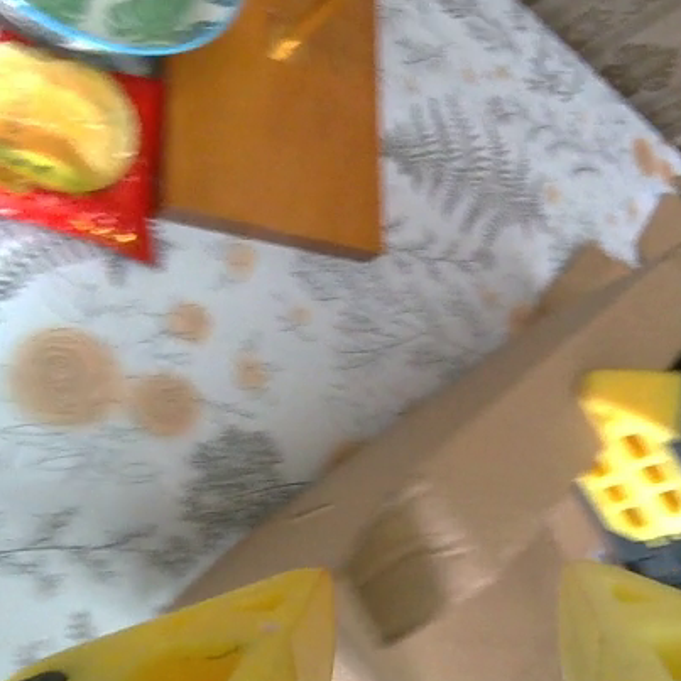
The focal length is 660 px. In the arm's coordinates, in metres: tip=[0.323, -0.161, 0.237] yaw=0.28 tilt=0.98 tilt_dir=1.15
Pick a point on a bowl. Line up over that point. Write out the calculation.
Bowl: at (93, 0)
Going straight down, the gripper lands at: (48, 548)
Gap right in the picture: about -0.012 m, ignoring height (the point only appears right of the landing spot because of the viewpoint)
Gap up in the picture: about 0.229 m
Picture right, in the arm's axes = (cos(yaw), sin(yaw)) = (cos(0.28), sin(0.28)) = (0.961, 0.276)
Picture up, in the arm's axes = (-sin(yaw), cos(yaw)) = (-0.276, 0.961)
Move = gap right * picture right + gap up * picture up = -0.012 * (0.961, 0.276) + 0.229 * (-0.276, 0.961) = (-0.075, 0.217) m
Target = tip + move = (0.323, -0.161) + (-0.075, 0.217) = (0.248, 0.056) m
Length of the move = sqrt((-0.075)^2 + 0.217^2) = 0.230 m
Lined up before the move (within 0.02 m)? 0.230 >= 0.02, so no
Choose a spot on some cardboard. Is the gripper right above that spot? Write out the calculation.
Cardboard: at (446, 528)
Going straight down, the gripper lands at: (48, 548)
Gap right in the picture: about 0.064 m
Gap up in the picture: about 0.008 m
Picture right, in the arm's axes = (cos(yaw), sin(yaw)) = (cos(0.28), sin(0.28)) = (0.961, 0.276)
Picture up, in the arm's axes = (-sin(yaw), cos(yaw)) = (-0.276, 0.961)
Move = gap right * picture right + gap up * picture up = 0.064 * (0.961, 0.276) + 0.008 * (-0.276, 0.961) = (0.059, 0.025) m
Target = tip + move = (0.323, -0.161) + (0.059, 0.025) = (0.382, -0.136) m
Length of the move = sqrt(0.059^2 + 0.025^2) = 0.064 m
Lined up (within 0.02 m)? 0.064 >= 0.02, so no
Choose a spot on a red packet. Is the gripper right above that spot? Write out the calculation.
Red packet: at (10, 130)
Going straight down, the gripper lands at: (48, 548)
Gap right in the picture: about -0.035 m
Gap up in the picture: about 0.156 m
Picture right, in the arm's axes = (cos(yaw), sin(yaw)) = (cos(0.28), sin(0.28)) = (0.961, 0.276)
Picture up, in the arm's axes = (-sin(yaw), cos(yaw)) = (-0.276, 0.961)
Move = gap right * picture right + gap up * picture up = -0.035 * (0.961, 0.276) + 0.156 * (-0.276, 0.961) = (-0.077, 0.140) m
Target = tip + move = (0.323, -0.161) + (-0.077, 0.140) = (0.246, -0.021) m
Length of the move = sqrt((-0.077)^2 + 0.140^2) = 0.160 m
Lined up (within 0.02 m)? 0.160 >= 0.02, so no
